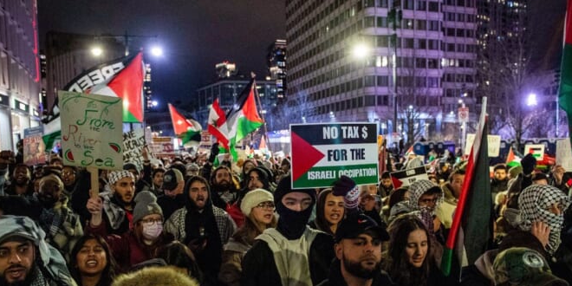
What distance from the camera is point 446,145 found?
951 inches

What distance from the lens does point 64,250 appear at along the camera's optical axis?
419 cm

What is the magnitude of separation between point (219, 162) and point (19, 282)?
9142mm

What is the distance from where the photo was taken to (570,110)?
363cm

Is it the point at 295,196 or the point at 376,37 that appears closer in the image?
the point at 295,196

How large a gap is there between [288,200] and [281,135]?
38591 millimetres

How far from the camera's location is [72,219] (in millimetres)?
4519

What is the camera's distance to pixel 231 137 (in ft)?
39.3

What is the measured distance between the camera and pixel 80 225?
4526 mm

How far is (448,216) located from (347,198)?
2.59 metres

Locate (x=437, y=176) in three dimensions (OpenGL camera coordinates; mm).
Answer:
(3314, -732, -10178)

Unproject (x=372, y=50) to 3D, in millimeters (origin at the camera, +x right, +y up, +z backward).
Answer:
(14650, 15676, -79055)

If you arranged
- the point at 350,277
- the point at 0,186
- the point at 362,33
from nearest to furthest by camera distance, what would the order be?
the point at 350,277, the point at 0,186, the point at 362,33

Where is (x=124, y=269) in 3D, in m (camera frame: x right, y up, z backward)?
(-1.30, -1.02, -3.71)

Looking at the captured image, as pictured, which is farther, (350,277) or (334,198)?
(334,198)

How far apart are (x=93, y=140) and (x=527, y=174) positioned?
6432 millimetres

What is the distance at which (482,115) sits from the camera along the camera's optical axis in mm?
3486

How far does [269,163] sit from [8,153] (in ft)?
24.7

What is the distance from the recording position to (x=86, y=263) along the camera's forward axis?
337 cm

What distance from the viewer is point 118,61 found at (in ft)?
29.1

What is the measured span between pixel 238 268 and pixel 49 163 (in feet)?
22.8

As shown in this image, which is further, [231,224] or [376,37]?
[376,37]

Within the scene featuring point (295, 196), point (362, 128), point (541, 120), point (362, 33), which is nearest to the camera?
point (295, 196)
